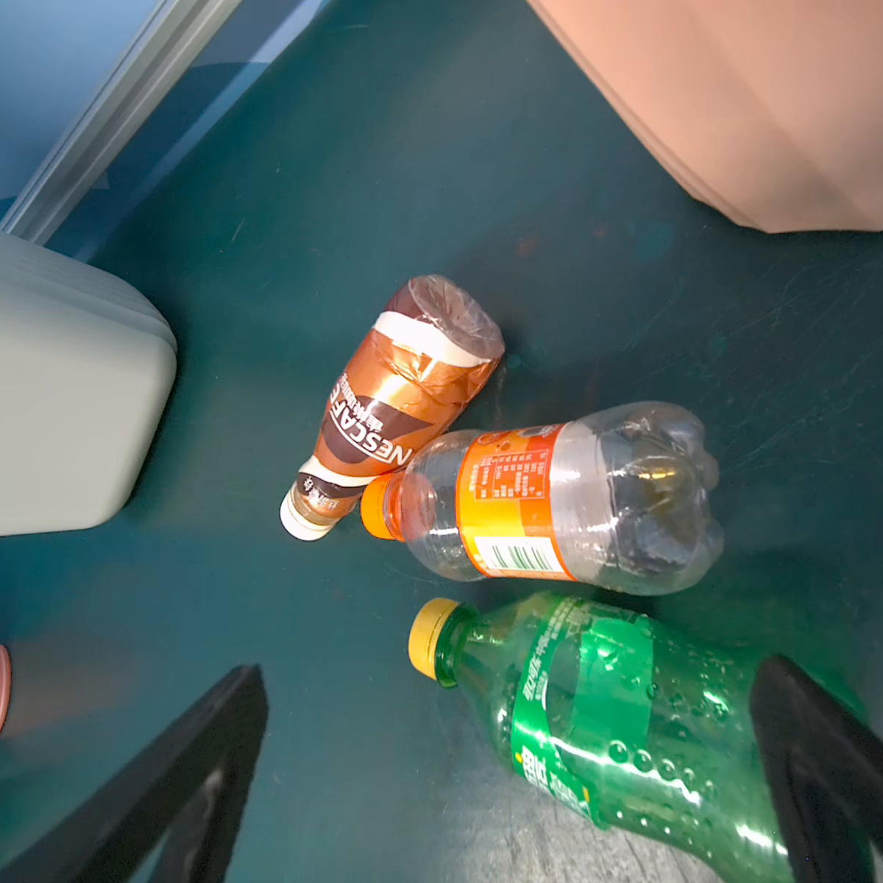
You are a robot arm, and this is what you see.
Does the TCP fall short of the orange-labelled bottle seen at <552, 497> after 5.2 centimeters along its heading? yep
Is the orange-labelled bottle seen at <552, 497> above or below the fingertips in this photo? In the photo, the orange-labelled bottle seen at <552, 497> is above the fingertips.
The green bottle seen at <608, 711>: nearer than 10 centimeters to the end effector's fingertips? yep
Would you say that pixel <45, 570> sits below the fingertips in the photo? Nope.
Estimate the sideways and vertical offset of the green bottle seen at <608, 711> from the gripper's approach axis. It's 3.8 centimeters to the right and 5.8 centimeters down in the gripper's frame.
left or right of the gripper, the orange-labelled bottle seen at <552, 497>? It's right for the orange-labelled bottle seen at <552, 497>.
